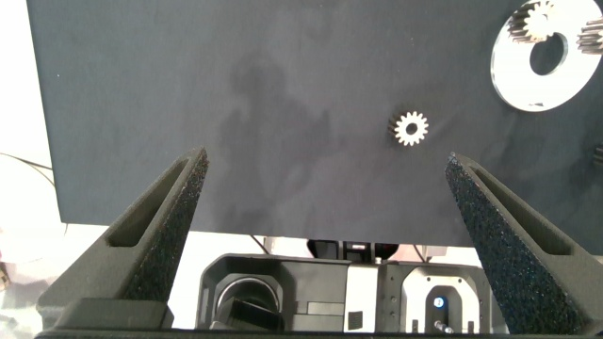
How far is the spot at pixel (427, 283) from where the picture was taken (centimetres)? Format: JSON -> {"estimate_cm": 53.6}
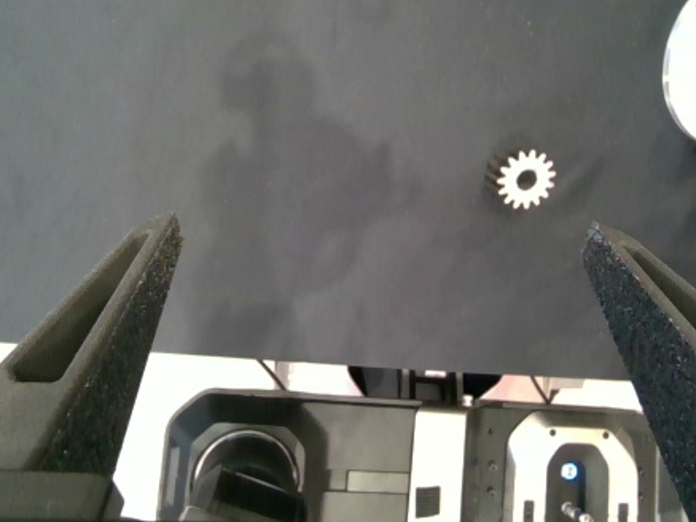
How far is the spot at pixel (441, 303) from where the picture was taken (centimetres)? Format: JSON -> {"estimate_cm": 42.0}
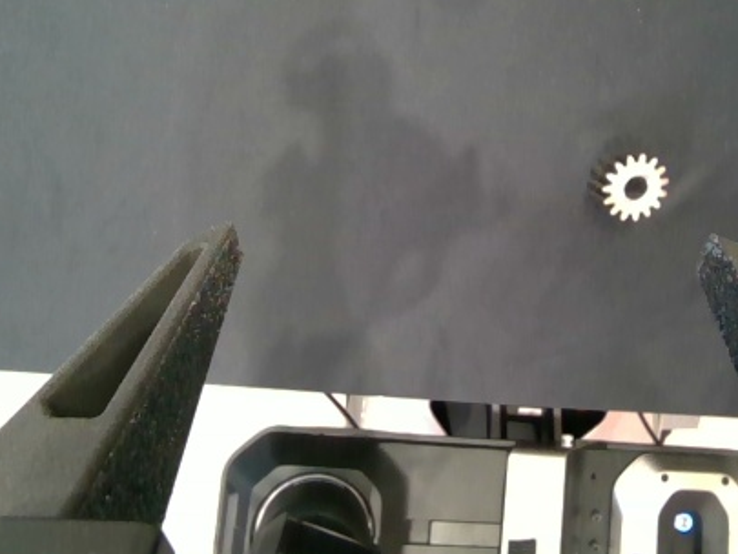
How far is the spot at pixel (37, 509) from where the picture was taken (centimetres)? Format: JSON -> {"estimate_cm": 6.9}
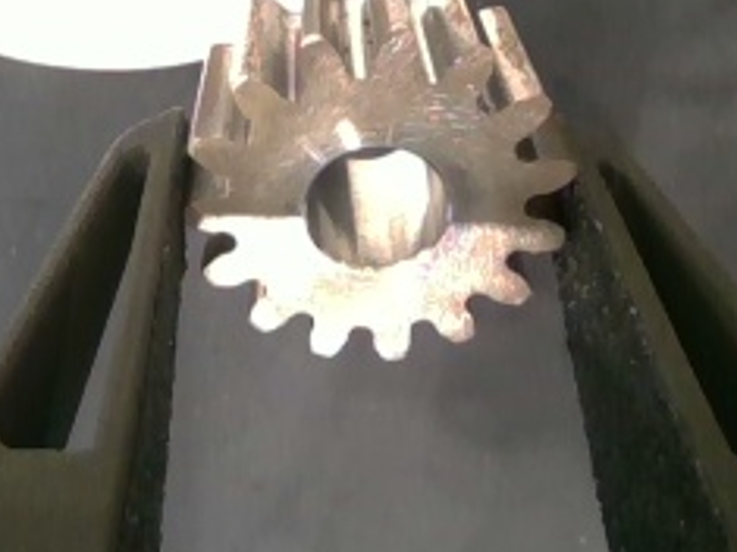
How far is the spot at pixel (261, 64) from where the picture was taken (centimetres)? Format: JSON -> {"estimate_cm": 10.3}
